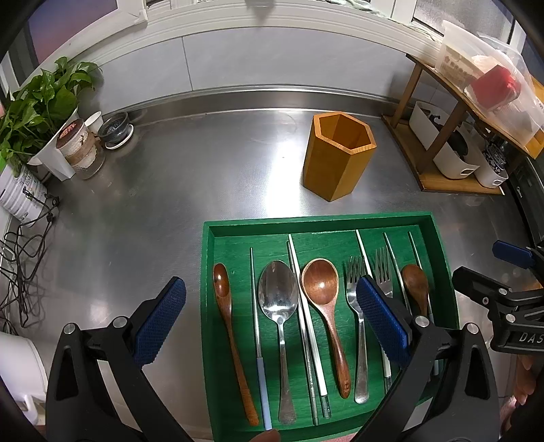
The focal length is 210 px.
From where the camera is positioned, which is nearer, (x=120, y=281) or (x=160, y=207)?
(x=120, y=281)

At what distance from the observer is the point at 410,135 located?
394 millimetres

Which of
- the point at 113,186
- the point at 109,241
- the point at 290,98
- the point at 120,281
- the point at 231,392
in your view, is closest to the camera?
the point at 231,392

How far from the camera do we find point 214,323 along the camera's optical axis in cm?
20.7

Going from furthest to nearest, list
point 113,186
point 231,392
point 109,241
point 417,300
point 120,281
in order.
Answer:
point 113,186
point 109,241
point 120,281
point 417,300
point 231,392

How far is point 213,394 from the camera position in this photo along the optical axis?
15.0 centimetres

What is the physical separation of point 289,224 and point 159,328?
187mm

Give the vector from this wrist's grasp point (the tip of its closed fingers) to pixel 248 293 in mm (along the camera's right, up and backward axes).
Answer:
(-27, -51, -97)

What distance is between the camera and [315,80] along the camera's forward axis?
0.372 meters

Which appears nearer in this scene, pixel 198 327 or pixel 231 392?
pixel 231 392

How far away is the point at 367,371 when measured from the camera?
180mm

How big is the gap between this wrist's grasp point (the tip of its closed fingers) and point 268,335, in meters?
0.120

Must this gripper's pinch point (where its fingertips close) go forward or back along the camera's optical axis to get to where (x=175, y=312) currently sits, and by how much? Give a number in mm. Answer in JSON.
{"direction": "back", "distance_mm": 41}

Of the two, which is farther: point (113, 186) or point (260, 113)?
point (260, 113)

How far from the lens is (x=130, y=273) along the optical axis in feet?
0.786

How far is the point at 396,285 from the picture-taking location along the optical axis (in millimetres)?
233

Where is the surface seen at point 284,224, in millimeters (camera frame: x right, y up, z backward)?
(15, -7, -241)

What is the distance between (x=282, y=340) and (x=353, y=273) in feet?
0.371

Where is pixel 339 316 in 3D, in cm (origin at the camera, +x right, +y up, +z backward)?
(7.9, -11.3, -21.7)

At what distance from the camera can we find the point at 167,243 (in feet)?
0.865

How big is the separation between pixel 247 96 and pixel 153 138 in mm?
215

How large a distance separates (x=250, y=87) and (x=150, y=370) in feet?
1.697

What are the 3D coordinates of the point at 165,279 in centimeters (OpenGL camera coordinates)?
(-13.9, -7.9, -24.1)

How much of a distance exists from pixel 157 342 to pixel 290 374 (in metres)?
0.179

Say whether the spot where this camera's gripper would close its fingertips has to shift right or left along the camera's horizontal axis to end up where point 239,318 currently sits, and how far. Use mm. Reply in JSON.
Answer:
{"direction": "left", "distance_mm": 36}

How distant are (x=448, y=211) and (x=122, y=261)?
1.899 ft

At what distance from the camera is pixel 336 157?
0.760 ft
